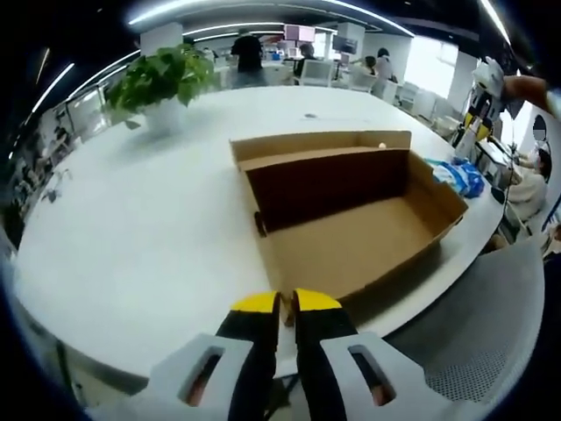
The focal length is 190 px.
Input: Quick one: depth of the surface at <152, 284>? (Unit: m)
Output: 0.19
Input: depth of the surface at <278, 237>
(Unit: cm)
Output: 25
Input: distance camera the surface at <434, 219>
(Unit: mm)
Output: 249
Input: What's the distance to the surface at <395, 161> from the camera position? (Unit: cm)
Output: 28
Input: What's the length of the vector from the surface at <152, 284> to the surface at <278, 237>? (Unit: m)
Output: 0.19
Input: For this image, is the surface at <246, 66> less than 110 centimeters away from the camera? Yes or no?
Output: no
